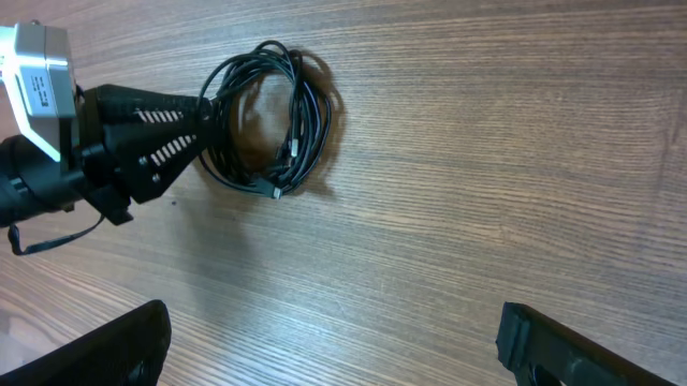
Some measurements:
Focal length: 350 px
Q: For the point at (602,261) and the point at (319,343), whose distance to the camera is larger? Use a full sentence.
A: Of the point at (602,261) and the point at (319,343), the more remote from the camera is the point at (319,343).
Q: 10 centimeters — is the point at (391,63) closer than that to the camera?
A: no
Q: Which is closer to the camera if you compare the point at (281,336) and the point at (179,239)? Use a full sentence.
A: Between the point at (179,239) and the point at (281,336), the nearer to the camera turns out to be the point at (281,336).
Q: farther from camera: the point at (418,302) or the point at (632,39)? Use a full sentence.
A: In terms of distance to the camera, between the point at (418,302) and the point at (632,39) the larger belongs to the point at (418,302).
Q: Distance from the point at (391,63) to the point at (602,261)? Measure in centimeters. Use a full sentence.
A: A straight line from the point at (602,261) to the point at (391,63) would be 18.9 centimeters long.
